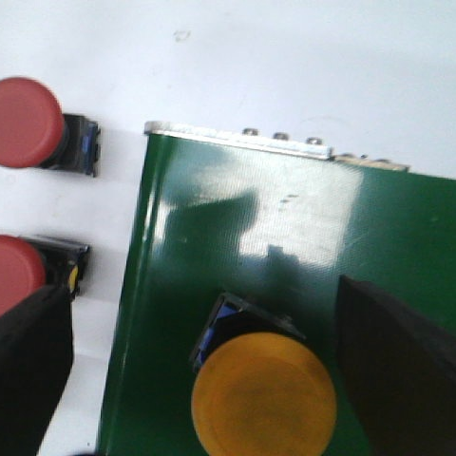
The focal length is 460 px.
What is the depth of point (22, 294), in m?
0.194
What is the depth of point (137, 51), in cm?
27.2
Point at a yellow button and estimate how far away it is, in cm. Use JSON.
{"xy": [263, 399], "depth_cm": 11.9}
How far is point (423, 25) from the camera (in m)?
0.267
